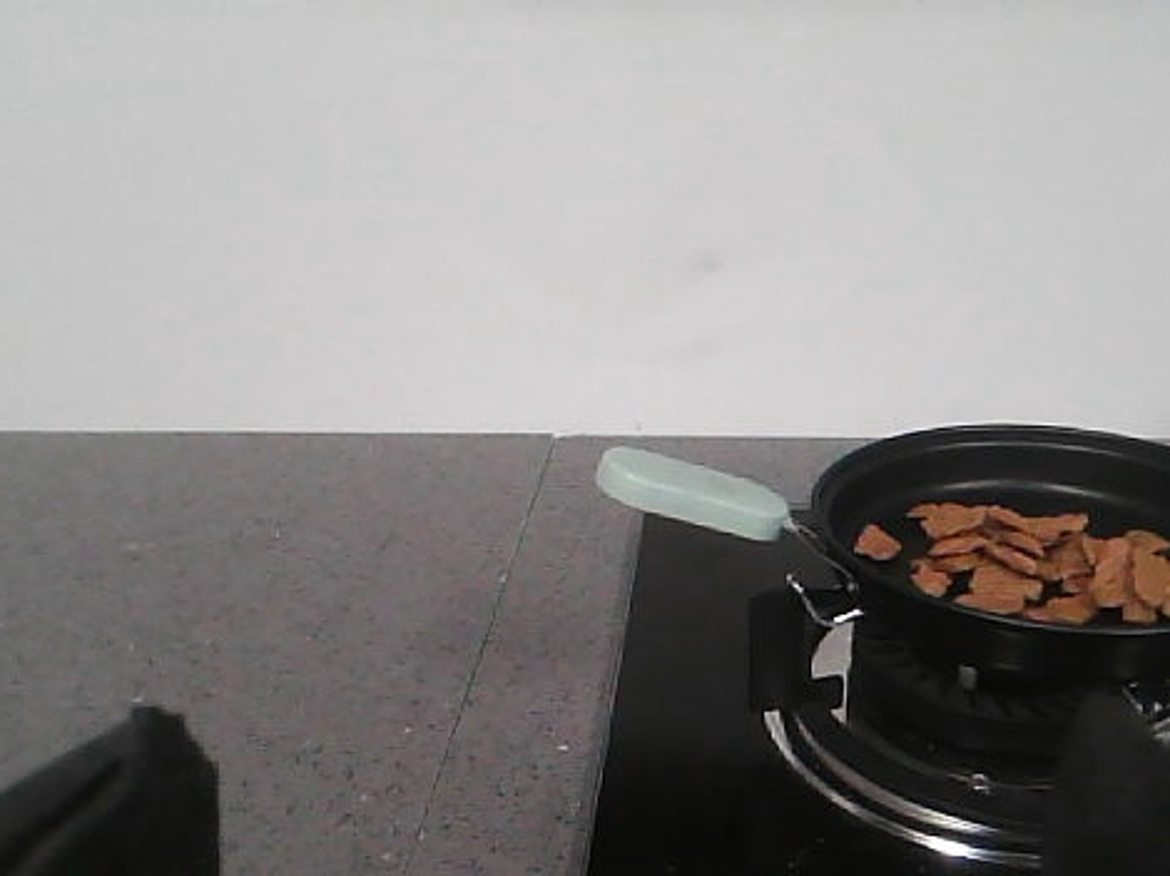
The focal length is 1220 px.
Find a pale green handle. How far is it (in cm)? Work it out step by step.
Position in the image: (655, 484)
Endpoints: (598, 468), (788, 519)
Size in the image = √((788 − 598)² + (519 − 468)²) = 197 px
Real size ≈ 6.5 cm
Distance = focal length × real size / size in the image = 1220 × 6.5 / 197 = 40.3 cm
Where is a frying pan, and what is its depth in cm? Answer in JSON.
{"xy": [1126, 484], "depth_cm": 48.4}
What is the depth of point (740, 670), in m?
0.50
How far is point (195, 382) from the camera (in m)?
0.72
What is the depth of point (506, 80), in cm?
62.2
